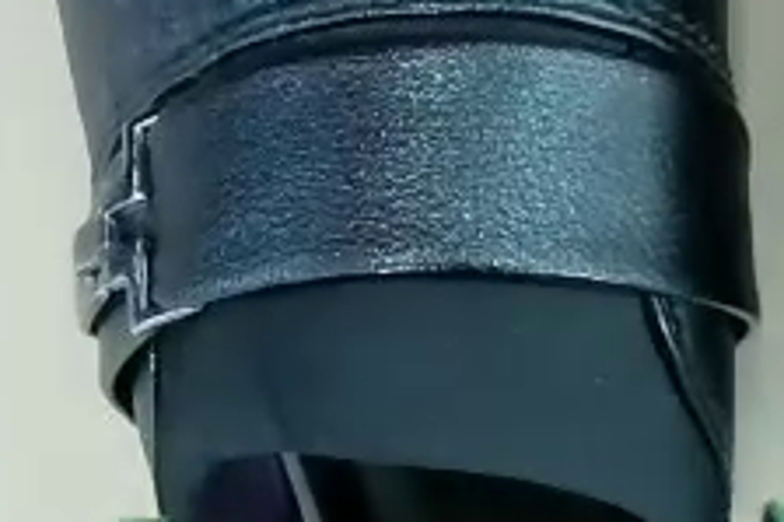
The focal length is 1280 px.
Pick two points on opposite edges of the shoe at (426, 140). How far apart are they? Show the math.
Actual size ≈ 6.9 cm
Edges: (97, 165), (739, 117)
Size in the image = √((739 - 97)² + (165 - 117)²) = 644 px
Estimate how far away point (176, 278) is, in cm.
12.6
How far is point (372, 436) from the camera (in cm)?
11.2
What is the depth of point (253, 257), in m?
0.122
